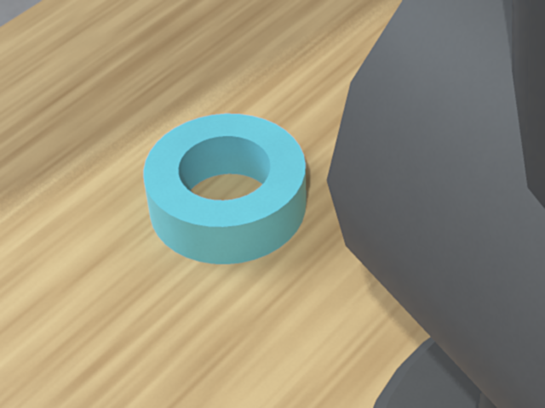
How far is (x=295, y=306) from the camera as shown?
1.187 feet

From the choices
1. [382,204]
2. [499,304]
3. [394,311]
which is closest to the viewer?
[499,304]

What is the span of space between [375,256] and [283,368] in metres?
0.131

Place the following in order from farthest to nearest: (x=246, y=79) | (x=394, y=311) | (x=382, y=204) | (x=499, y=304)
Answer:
1. (x=246, y=79)
2. (x=394, y=311)
3. (x=382, y=204)
4. (x=499, y=304)

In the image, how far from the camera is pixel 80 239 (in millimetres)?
386

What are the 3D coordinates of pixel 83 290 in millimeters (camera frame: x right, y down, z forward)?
(-63, 29, 370)

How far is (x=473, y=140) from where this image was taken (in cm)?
18.6

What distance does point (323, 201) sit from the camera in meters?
0.395

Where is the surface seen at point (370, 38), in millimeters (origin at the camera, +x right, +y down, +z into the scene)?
(41, -69, 459)

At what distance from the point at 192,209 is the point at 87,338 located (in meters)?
0.054

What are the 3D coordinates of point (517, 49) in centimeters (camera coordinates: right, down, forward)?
(3.8, -2.4, 17.1)

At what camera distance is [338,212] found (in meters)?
0.227

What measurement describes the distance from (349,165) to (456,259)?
0.104 ft

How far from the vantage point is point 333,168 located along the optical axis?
8.58 inches

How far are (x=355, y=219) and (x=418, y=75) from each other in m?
0.036

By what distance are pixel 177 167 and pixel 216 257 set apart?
3.5cm

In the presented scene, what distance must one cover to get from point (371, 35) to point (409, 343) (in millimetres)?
160

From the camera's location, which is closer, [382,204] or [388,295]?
[382,204]

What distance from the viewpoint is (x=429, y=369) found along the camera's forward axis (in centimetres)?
30.0

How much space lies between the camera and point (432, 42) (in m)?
0.195

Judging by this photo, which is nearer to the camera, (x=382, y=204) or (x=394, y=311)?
(x=382, y=204)

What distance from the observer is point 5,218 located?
0.394m
